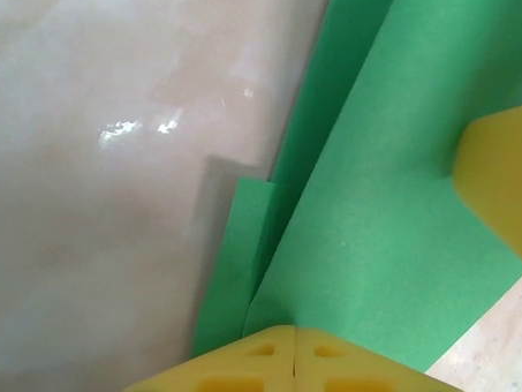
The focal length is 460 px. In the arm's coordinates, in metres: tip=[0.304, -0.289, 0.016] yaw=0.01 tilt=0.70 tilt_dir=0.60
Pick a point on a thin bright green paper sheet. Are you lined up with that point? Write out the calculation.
Thin bright green paper sheet: pixel (383, 263)
Going straight down, the gripper lands at: (289, 345)
Gap right in the picture ~ 0.021 m
Gap up in the picture ~ 0.016 m
Picture right, in the arm's axes = (cos(yaw), sin(yaw)) = (cos(0.01), sin(0.01)) = (1.000, 0.010)
Picture up, in the arm's axes = (-sin(yaw), cos(yaw)) = (-0.010, 1.000)
Move = gap right * picture right + gap up * picture up = 0.021 * (1.000, 0.010) + 0.016 * (-0.010, 1.000) = (0.021, 0.016) m
Goal = tip + move = (0.304, -0.289) + (0.021, 0.016) = (0.325, -0.273) m
Distance to move = sqrt(0.021**2 + 0.016**2) = 0.026 m
Lined up (within 0.02 m)? 0.026 >= 0.02, so no
